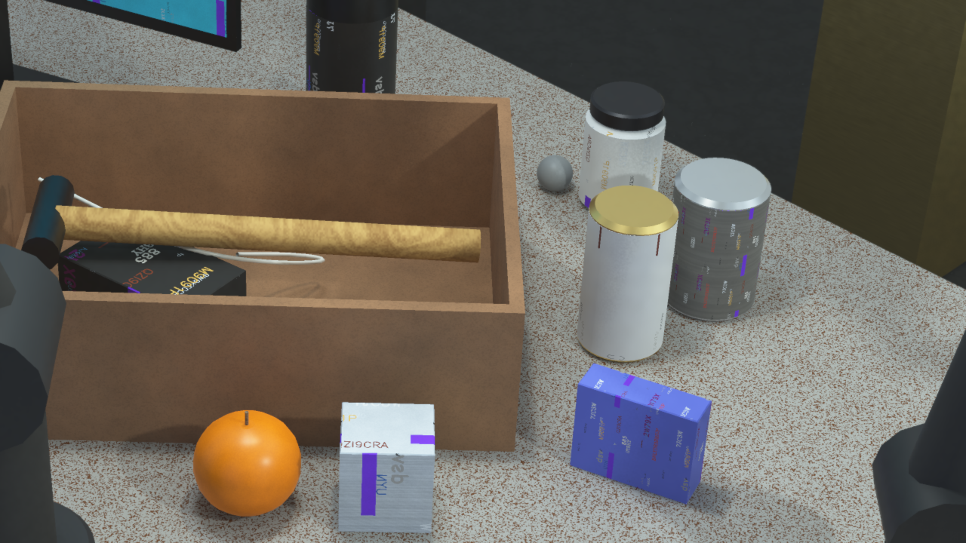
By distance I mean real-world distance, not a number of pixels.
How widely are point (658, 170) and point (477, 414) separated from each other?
0.36 metres

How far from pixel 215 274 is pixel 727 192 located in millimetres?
390

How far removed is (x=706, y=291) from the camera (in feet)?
5.14

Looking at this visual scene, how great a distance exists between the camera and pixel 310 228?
147.4 cm

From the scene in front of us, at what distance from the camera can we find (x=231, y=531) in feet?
4.44

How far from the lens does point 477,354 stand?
54.74 inches

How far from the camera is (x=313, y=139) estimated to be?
162.7cm

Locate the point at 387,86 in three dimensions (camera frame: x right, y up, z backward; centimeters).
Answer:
(-8.0, 15.5, -169.9)

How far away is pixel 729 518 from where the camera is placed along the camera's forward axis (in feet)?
4.56

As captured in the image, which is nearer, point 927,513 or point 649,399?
point 927,513

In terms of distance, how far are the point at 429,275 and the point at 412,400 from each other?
220 millimetres

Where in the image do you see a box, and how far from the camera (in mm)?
(640, 433), 1386 mm

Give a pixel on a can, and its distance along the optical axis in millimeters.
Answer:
[626, 273], 1484 millimeters

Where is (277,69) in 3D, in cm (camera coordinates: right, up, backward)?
(-19.2, 18.8, -189.1)

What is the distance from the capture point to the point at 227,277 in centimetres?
146.2

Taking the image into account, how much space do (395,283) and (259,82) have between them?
1.152 ft

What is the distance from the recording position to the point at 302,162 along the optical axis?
1638 millimetres

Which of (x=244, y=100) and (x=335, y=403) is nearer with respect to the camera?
(x=335, y=403)

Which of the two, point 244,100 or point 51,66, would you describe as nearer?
point 244,100
